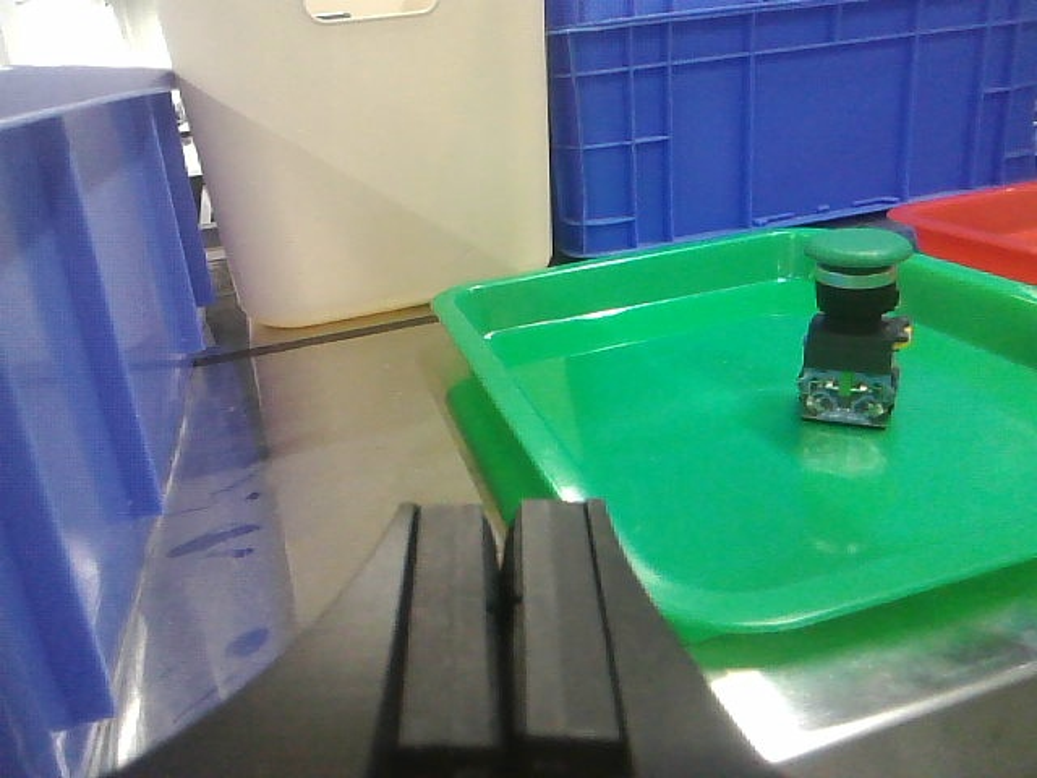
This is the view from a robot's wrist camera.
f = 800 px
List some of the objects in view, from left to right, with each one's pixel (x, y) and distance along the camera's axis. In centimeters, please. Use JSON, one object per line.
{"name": "blue plastic bin", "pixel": [104, 281], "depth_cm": 28.9}
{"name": "white plastic bin", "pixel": [394, 154], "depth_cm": 49.4}
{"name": "green plastic tray", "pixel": [660, 386], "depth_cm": 38.1}
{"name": "blue plastic bin", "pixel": [673, 120], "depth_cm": 56.8}
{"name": "red plastic tray", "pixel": [994, 230], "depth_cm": 53.6}

